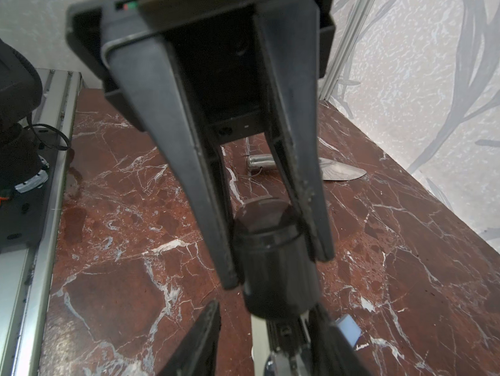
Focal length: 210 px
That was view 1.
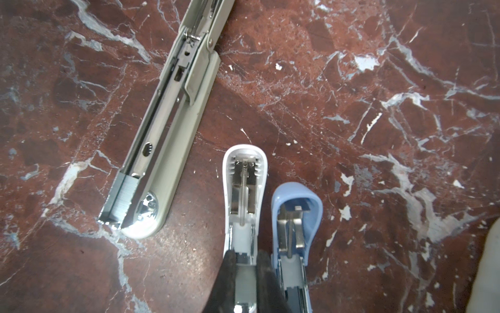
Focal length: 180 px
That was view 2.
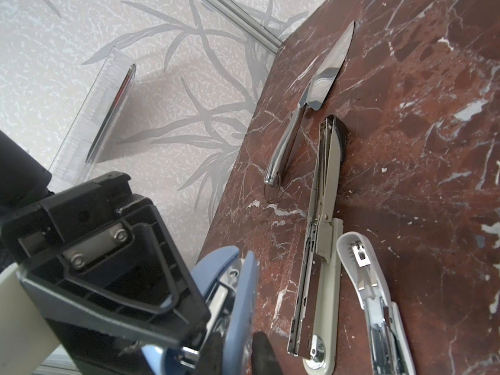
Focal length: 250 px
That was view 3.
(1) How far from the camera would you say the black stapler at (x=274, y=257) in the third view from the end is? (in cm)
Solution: Approximately 6.0 centimeters.
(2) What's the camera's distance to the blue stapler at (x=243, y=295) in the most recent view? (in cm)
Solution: Looks like 10.5 centimeters.
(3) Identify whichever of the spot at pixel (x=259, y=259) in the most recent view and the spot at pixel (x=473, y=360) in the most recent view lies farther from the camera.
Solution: The spot at pixel (x=259, y=259) in the most recent view.
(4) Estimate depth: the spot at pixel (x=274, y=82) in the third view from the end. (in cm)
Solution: About 6.6 centimeters from the camera.
